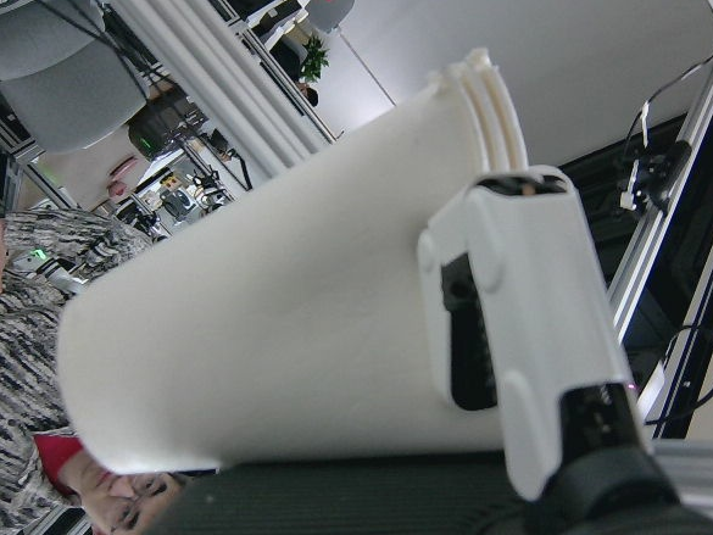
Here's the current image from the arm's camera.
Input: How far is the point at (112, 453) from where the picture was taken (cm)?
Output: Close to 19.1 centimetres.
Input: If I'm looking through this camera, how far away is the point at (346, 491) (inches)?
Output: 4.5 inches or so.
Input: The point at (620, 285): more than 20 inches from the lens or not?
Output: yes
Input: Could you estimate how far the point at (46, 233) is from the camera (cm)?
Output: 116.8 centimetres or so.
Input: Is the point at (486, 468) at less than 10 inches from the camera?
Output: yes
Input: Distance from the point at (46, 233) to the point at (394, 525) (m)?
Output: Best guess: 1.250 metres.
